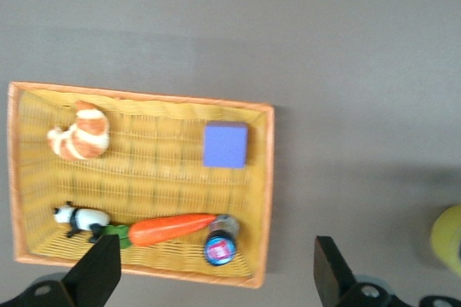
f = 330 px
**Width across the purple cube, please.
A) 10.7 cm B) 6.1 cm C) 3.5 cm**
B

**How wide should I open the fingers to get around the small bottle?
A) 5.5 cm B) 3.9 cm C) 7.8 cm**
B

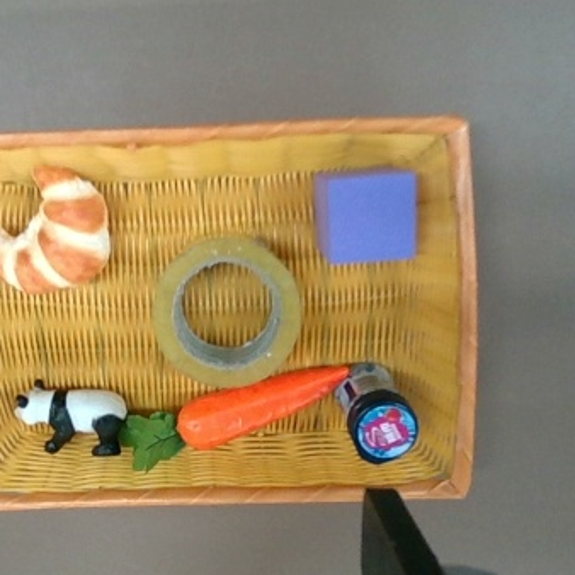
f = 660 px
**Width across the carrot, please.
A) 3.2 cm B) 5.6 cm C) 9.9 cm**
A

